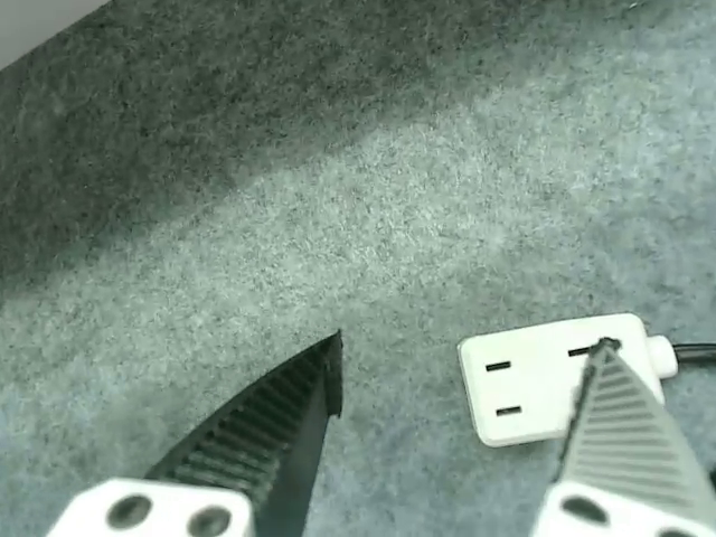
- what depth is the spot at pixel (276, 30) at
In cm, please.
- About 19.1 cm.
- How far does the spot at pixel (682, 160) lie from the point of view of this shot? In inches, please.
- Roughly 6.0 in.
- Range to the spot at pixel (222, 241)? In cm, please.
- Looks like 18.6 cm.
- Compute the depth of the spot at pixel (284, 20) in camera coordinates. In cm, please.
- Roughly 19.1 cm.
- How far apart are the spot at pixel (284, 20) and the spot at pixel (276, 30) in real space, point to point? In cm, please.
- Roughly 0.5 cm in a straight line.
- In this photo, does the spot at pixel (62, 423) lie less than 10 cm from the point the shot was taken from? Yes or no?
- no
